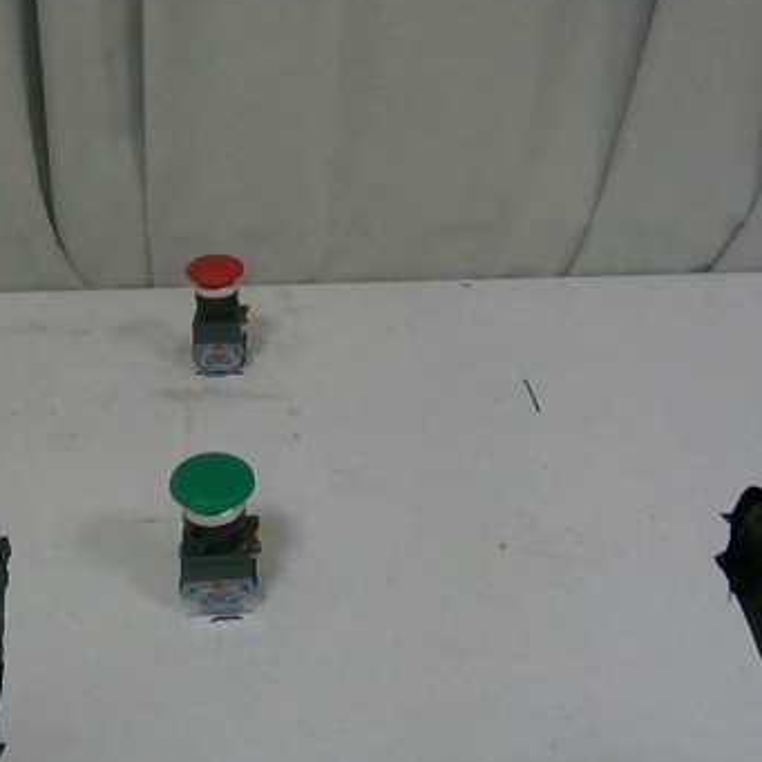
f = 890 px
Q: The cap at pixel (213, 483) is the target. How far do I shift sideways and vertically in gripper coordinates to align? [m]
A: You'd move 0.031 m left and 0.189 m down.
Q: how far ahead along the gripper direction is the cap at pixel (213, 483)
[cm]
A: About 23.9 cm, forward only.
